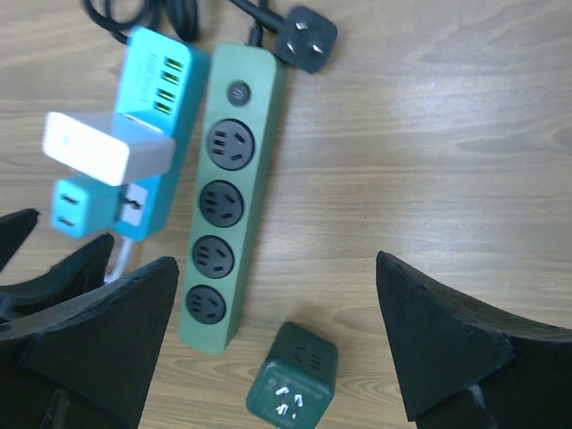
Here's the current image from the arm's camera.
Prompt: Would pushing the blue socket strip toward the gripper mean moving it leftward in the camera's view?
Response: No

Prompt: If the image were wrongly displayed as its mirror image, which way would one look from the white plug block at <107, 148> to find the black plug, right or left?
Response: Left

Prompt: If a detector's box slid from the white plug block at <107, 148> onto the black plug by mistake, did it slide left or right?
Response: Right

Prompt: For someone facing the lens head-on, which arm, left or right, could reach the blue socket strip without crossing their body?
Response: Right

